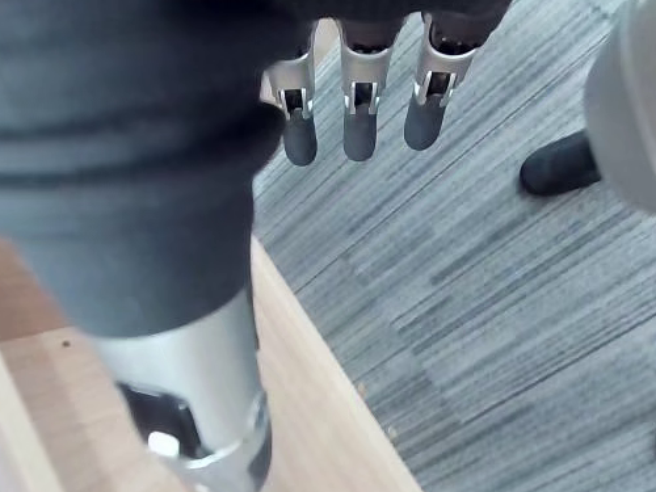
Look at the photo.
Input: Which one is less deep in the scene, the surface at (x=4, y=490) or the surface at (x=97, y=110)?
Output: The surface at (x=97, y=110)
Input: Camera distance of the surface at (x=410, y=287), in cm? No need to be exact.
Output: 62 cm
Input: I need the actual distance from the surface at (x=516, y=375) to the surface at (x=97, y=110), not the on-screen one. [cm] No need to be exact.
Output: 63 cm
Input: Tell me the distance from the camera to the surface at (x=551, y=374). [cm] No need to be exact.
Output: 55 cm
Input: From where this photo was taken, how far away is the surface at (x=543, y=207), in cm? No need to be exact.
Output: 55 cm
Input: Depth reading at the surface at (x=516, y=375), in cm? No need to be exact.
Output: 57 cm
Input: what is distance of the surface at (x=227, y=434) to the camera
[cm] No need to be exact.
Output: 6 cm
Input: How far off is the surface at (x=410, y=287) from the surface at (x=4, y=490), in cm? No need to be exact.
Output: 51 cm
